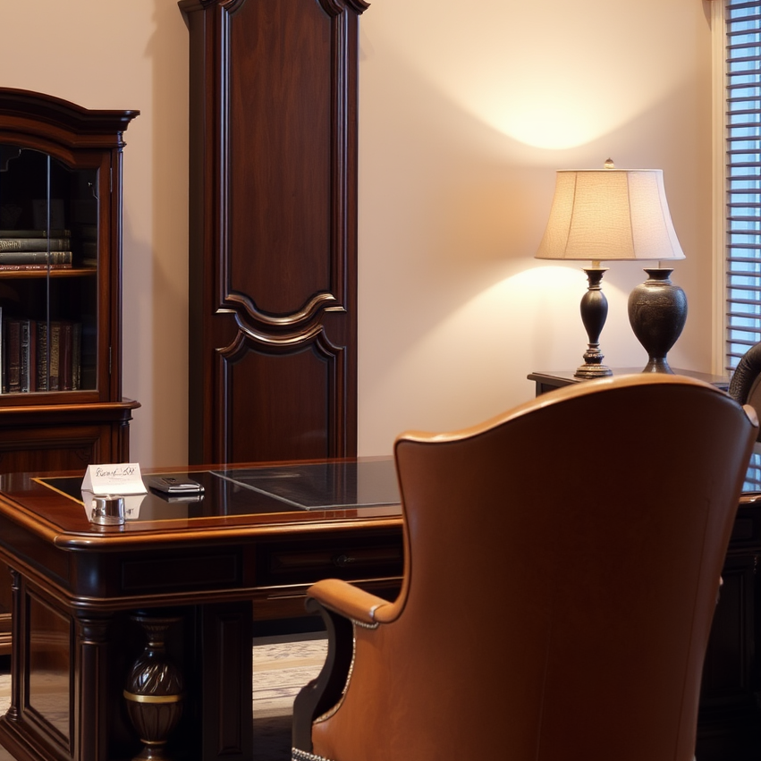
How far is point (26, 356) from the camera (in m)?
4.457
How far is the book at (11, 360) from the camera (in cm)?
444.5
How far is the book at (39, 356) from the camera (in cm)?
447.3
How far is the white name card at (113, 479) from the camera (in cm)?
335.5
